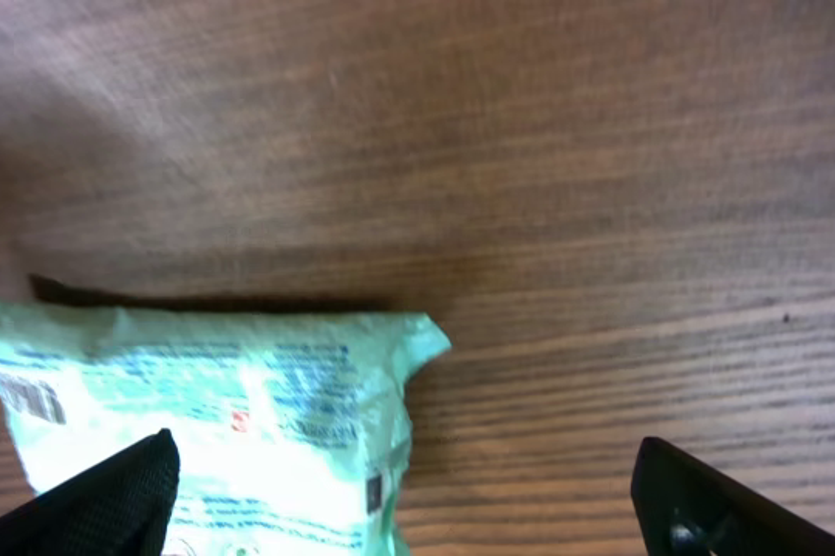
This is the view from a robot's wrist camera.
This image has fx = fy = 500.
The side offset from the fingertips to the wipes pack works out to 1.2in to the left.
In the gripper's forward direction, the gap from the tips to the wipes pack measures 0.9in.
